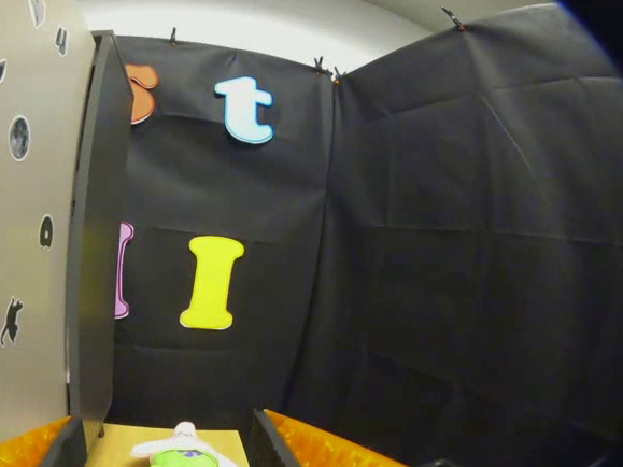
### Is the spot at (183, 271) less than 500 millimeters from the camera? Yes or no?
No.

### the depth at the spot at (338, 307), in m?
Roughly 1.017 meters from the viewpoint.

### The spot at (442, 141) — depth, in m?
Its depth is about 0.793 meters.

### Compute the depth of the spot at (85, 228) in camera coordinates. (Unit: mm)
Close to 384 millimeters.

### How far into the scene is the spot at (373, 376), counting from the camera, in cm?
The depth is 86.2 centimeters.

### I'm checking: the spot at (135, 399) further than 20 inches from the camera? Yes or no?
Yes.

